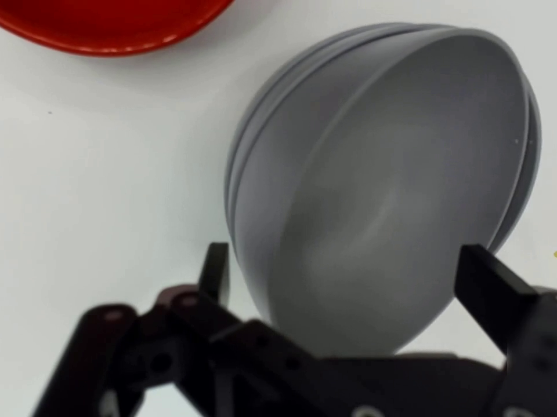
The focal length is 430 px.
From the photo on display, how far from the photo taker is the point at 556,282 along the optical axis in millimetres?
402

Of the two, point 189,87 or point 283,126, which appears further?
point 189,87

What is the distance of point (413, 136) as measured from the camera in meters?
0.284

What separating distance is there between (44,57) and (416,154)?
0.777 feet

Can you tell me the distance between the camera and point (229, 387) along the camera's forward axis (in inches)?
3.80

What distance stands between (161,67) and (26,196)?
0.387 feet

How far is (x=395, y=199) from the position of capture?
0.302 m

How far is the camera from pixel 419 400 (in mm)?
84

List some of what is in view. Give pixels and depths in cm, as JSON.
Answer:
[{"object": "stacked grey bowls", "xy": [534, 145], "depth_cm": 23.8}, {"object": "grey bowl", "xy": [403, 174], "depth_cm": 29.6}]

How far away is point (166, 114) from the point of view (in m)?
0.264

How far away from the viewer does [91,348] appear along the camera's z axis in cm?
9.4

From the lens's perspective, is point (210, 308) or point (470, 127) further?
point (470, 127)

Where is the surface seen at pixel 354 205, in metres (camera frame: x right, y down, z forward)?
(0.053, -0.002, 0.298)

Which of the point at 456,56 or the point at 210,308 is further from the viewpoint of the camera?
the point at 456,56

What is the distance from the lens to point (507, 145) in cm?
24.7

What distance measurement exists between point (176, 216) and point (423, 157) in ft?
0.567

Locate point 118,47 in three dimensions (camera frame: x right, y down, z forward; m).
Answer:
(-0.074, -0.075, 0.195)

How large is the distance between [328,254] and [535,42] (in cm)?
20.4
